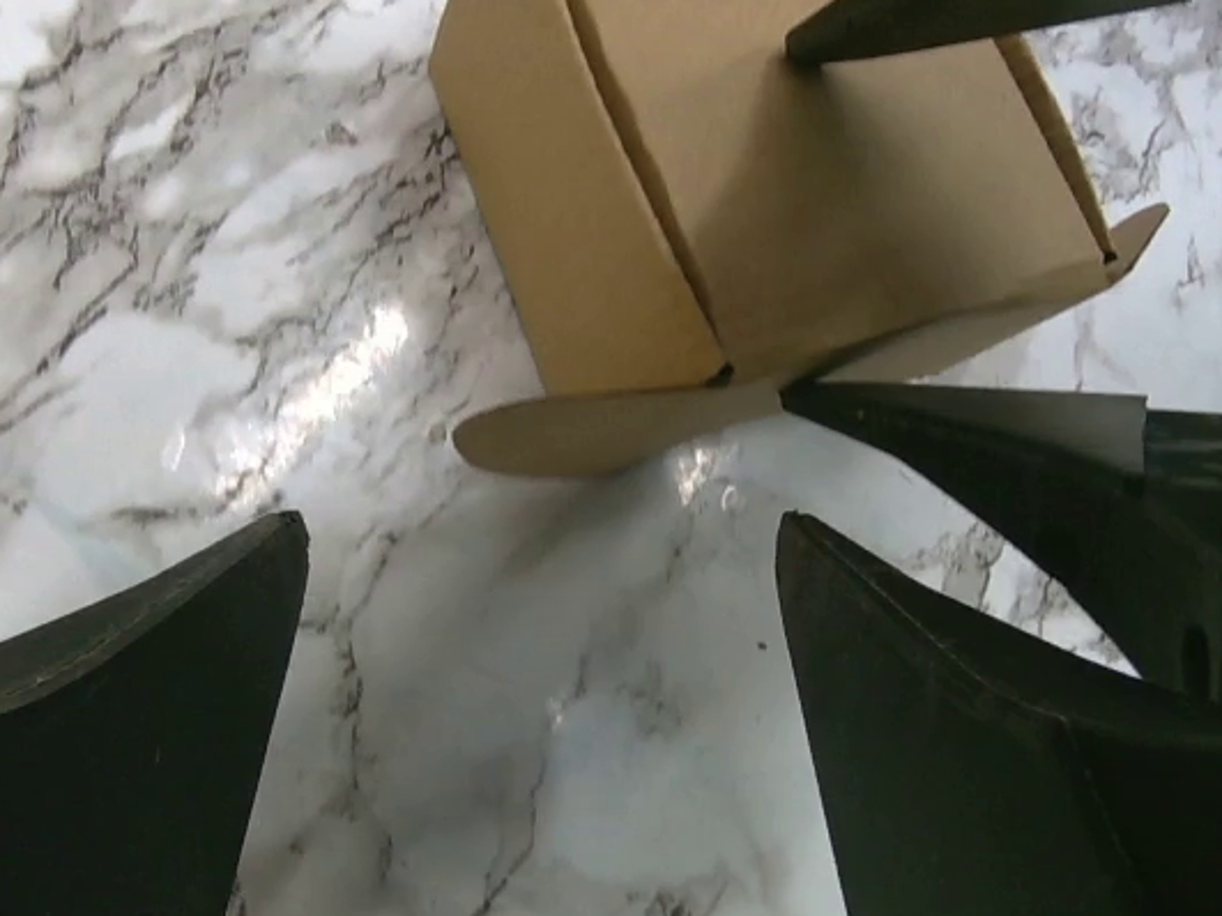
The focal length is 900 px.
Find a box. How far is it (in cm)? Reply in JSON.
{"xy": [721, 222], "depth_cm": 15.3}
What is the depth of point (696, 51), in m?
0.162
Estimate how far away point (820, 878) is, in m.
0.196
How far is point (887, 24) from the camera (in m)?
0.148
